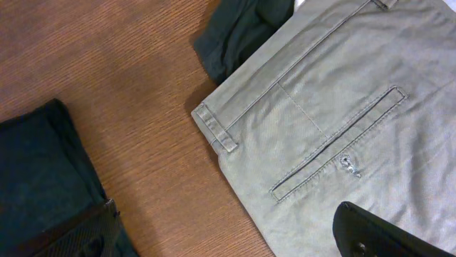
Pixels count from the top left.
Measure how far the dark cloth at x=246, y=21 is from the gripper's fingertips.
a. 18.9 centimeters b. 6.4 centimeters c. 11.0 centimeters d. 32.6 centimeters
Answer: a. 18.9 centimeters
Measured only along the gripper's pointing direction, how far away from the fingertips is the trousers at x=326, y=121?
a. 22.9 centimeters b. 11.5 centimeters
Answer: b. 11.5 centimeters
Are the gripper and the trousers at x=326, y=121 aligned to within 4 centimeters?
a. Yes b. No
Answer: b. No
